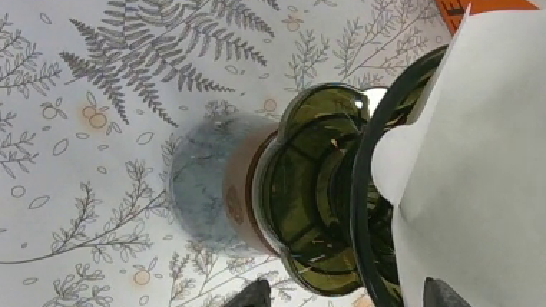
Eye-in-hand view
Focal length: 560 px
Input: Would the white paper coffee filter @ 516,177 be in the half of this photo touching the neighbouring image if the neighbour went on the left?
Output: no
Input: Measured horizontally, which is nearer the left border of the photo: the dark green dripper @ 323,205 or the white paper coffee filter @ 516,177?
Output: the dark green dripper
